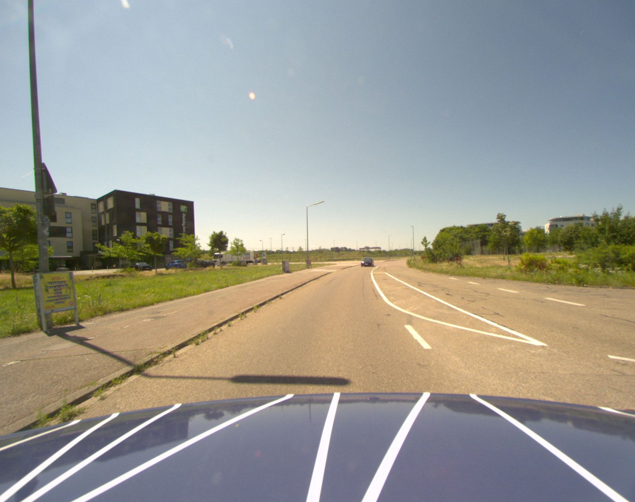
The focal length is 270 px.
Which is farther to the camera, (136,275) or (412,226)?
(412,226)

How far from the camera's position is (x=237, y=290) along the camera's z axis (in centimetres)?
1400

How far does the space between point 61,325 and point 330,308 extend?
679 centimetres

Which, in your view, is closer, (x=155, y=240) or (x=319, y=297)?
(x=319, y=297)

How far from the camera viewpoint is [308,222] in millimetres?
35925

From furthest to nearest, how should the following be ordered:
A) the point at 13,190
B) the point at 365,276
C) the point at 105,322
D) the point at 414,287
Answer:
the point at 13,190, the point at 365,276, the point at 414,287, the point at 105,322

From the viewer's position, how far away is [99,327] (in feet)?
22.8

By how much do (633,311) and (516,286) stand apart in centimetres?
671

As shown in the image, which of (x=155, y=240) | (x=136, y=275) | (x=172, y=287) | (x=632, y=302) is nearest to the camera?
(x=632, y=302)

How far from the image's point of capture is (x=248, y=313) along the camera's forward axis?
792 centimetres

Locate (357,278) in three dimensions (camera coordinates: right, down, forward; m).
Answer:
(3.23, 2.19, 20.65)

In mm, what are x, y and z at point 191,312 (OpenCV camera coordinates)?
(-3853, 1910, 8470)

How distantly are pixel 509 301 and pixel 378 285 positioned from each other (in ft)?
22.4

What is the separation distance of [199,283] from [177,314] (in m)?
9.59

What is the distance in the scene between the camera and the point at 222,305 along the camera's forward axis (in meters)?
9.47

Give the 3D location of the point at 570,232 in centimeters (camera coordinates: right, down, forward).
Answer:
(6517, -474, 6335)

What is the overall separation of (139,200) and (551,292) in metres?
70.7

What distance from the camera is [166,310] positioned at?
29.9ft

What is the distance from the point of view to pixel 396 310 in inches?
330

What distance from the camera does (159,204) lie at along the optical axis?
215 feet

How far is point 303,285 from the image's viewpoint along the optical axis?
15.0 metres

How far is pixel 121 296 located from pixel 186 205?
2440 inches
